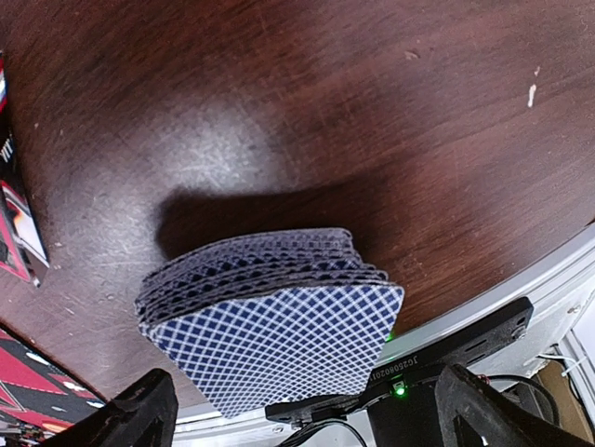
Out of the surface at <469, 378> and the surface at <224, 419>, closest to the camera is the surface at <469, 378>.
The z-distance from the camera to the surface at <364, 159> is 0.077 metres.
Seen from the camera, the surface at <282, 264> lies at a depth of 0.075 metres.
Measured from the camera, the closer of the surface at <389, 105> and the surface at <68, 426> is the surface at <389, 105>.
Measured from the camera, the surface at <307, 294> is 0.070 metres away.
